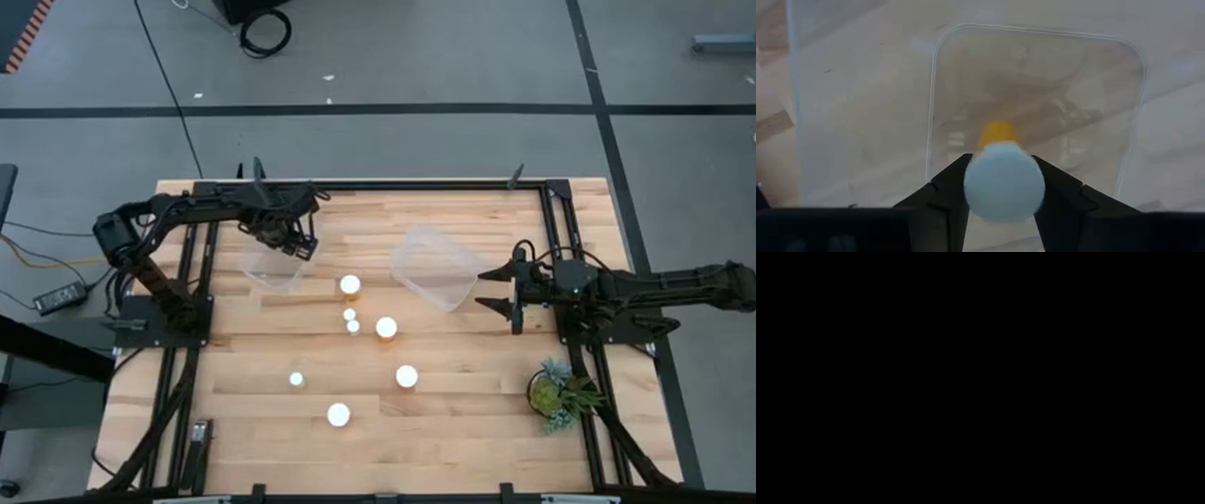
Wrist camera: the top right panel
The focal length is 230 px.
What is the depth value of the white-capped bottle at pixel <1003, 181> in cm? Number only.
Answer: 7.5
